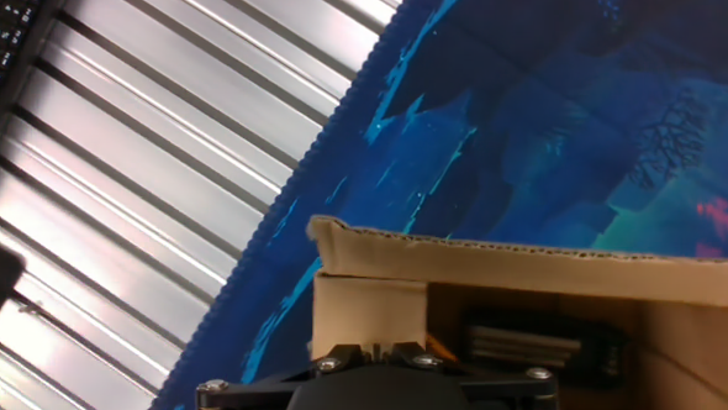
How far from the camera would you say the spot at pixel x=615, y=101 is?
The estimated depth of the spot at pixel x=615, y=101 from the camera is 40.3 centimetres.
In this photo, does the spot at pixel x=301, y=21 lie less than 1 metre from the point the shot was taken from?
yep
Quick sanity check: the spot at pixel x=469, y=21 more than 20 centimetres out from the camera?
yep
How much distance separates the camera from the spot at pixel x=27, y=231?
The z-distance from the camera to the spot at pixel x=27, y=231 is 43.7 centimetres.
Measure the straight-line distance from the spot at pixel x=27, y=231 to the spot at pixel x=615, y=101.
The straight-line distance between the spot at pixel x=27, y=231 and the spot at pixel x=615, y=101 is 45.2 centimetres.
